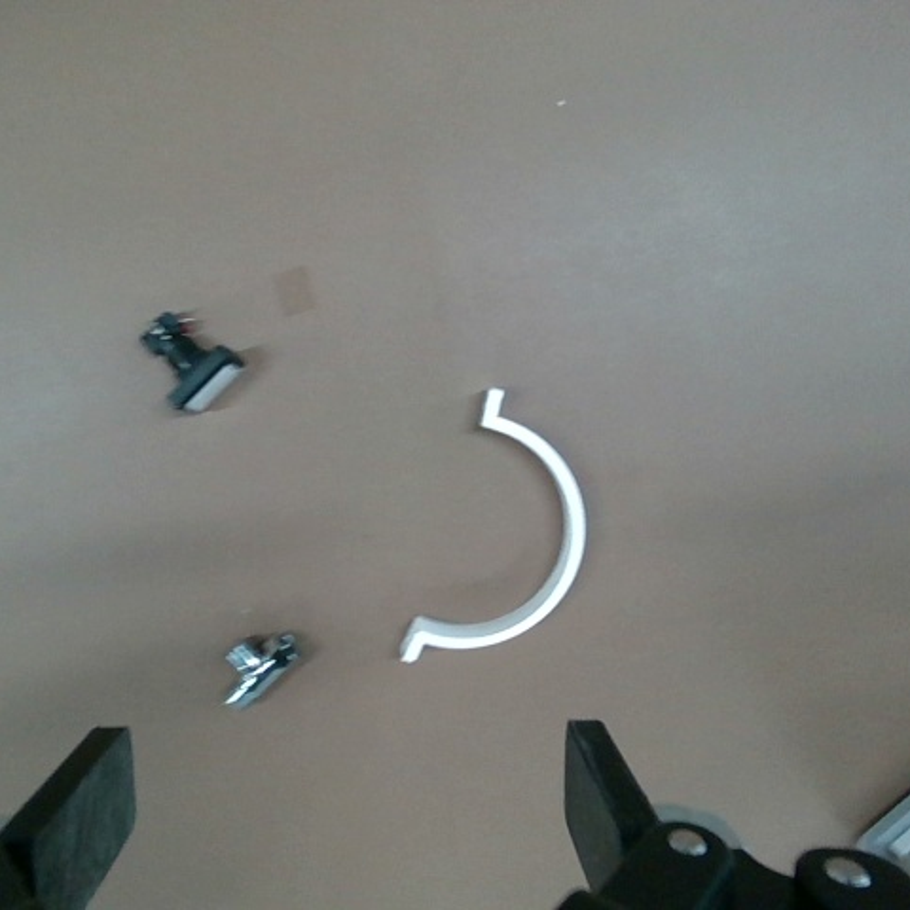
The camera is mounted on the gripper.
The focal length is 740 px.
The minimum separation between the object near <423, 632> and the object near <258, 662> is 7.1 cm.
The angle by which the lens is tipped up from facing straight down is 7°.
